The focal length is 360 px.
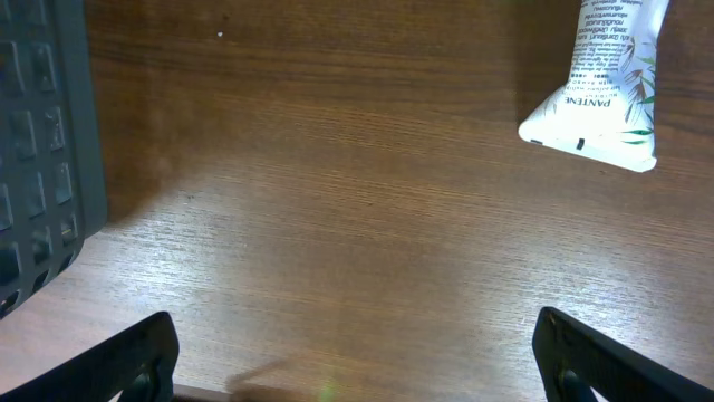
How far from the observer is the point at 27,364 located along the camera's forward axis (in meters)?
0.377

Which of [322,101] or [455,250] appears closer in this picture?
[322,101]

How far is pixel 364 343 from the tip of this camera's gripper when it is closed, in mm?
245

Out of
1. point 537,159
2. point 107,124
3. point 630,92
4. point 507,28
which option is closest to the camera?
point 630,92

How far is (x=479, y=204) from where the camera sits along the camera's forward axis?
26.9cm

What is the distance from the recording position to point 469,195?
26.8cm

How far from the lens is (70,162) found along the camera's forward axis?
0.246m

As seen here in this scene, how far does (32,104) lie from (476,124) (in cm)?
27.5

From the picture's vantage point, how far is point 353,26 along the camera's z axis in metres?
0.238

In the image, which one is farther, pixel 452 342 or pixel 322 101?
pixel 452 342

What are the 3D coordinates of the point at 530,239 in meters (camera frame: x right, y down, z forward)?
(0.130, 0.028, 0.273)

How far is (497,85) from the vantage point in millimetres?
240

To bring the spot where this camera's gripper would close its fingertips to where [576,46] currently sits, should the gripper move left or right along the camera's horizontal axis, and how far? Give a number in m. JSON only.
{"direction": "right", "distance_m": 0.117}

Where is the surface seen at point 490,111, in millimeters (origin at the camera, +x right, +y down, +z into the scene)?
(90, -62, 246)

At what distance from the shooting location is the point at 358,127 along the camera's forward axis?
0.260 m

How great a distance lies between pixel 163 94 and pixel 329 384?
289 millimetres

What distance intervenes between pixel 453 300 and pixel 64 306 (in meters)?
0.367

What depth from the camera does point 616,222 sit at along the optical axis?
0.858ft

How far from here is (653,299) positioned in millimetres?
278

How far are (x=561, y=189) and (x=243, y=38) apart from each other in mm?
247

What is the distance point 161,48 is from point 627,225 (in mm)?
360

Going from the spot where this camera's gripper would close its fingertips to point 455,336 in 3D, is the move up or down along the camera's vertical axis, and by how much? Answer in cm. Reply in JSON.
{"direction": "down", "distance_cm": 8.1}

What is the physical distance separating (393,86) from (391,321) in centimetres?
19.2

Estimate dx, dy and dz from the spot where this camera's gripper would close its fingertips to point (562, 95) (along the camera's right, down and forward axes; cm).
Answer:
(11.6, -9.4, 10.7)

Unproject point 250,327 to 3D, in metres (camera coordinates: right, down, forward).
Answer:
(-0.098, 0.115, 0.330)

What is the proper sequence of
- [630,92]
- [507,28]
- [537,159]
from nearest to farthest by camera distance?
[630,92] → [507,28] → [537,159]

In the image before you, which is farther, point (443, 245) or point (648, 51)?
point (443, 245)
